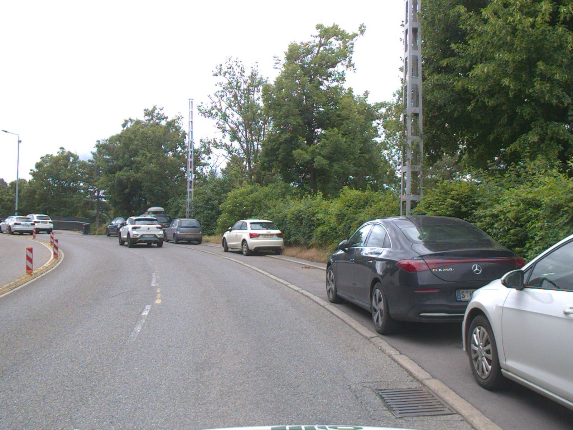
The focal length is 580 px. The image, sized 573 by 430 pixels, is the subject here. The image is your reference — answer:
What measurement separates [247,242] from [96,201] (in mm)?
46638

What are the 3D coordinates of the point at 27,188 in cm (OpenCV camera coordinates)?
(-3087, -302, 6892)

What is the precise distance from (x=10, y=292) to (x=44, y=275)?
3.53 m

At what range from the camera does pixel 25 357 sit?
21.1ft

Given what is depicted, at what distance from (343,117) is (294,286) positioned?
17.8 metres

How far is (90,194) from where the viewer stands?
226 feet

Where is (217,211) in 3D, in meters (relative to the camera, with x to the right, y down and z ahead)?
(-4.48, -0.19, 37.57)

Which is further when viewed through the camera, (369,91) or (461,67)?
(369,91)

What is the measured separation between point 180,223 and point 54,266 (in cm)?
1583

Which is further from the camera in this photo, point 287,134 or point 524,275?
point 287,134

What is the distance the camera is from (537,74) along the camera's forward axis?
1058cm

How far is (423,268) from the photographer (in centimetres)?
675

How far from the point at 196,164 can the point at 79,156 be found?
2909 centimetres

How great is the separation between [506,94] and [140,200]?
130ft

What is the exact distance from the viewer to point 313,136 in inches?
1156

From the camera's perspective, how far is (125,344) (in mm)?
7089

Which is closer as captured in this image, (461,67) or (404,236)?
(404,236)

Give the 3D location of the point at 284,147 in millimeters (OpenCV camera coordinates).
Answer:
(-124, -3145, 28329)

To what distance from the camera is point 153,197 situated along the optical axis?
42.2m

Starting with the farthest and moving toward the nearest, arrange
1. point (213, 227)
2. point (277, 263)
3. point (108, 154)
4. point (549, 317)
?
point (108, 154), point (213, 227), point (277, 263), point (549, 317)

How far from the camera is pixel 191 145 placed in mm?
38812

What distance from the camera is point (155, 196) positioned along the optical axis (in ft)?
139

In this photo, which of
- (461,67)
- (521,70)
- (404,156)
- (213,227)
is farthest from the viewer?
(213,227)
